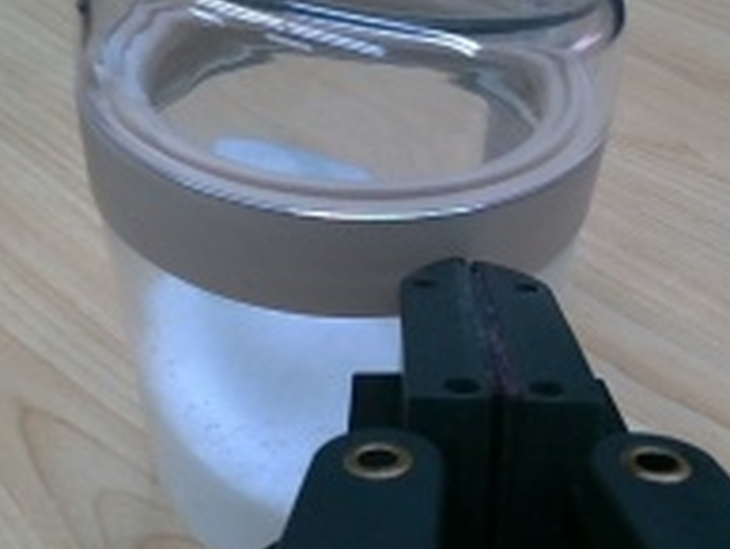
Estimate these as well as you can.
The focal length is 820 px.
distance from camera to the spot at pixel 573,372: 0.08 m
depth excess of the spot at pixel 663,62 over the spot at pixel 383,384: 0.24 m
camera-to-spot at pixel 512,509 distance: 0.08 m
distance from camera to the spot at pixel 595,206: 0.26 m
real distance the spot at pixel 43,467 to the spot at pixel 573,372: 0.13 m
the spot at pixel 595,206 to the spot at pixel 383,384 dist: 0.18 m
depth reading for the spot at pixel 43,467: 0.17 m
